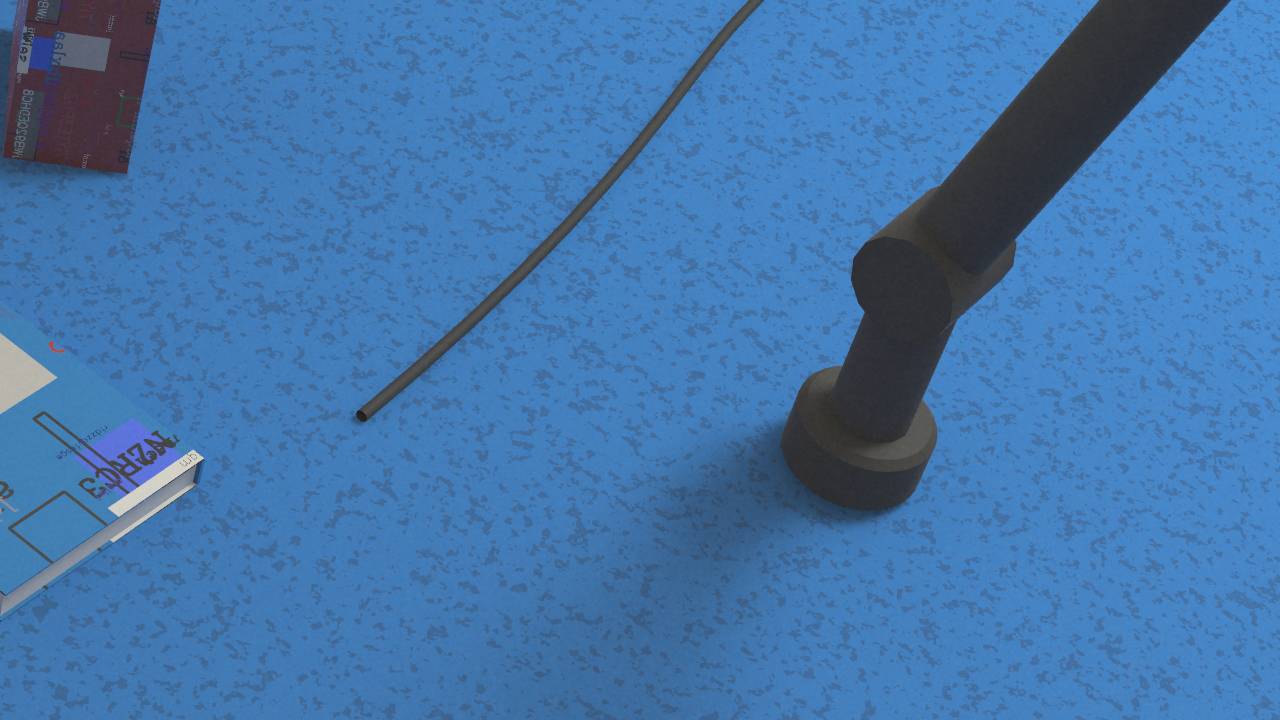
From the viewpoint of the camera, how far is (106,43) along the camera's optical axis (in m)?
1.580

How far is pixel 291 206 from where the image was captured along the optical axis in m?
1.653

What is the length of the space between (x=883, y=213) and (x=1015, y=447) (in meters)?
0.169

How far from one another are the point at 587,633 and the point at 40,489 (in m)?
0.249

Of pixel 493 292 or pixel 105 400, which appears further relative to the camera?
pixel 493 292

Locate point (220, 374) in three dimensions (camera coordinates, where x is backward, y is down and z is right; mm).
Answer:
(-1558, 7, -194)

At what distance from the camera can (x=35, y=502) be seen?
4.758ft

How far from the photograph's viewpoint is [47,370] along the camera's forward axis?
1.508m

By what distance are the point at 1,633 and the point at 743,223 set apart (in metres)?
0.486

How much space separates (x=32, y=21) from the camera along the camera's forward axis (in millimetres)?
1568

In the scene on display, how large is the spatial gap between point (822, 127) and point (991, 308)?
147 millimetres

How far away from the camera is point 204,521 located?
58.71 inches

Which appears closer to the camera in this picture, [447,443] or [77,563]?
[77,563]

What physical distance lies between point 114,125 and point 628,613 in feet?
1.147

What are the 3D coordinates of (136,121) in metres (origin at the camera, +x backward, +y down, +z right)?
(-1.615, -0.114, -0.241)

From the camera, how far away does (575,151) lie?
5.701 feet

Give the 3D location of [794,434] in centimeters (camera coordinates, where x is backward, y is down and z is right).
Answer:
(-159.7, 3.5, 7.3)

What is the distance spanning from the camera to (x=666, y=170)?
1.745m

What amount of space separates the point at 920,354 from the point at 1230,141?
415 millimetres

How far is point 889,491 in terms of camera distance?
159.1 centimetres

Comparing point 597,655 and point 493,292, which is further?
point 493,292
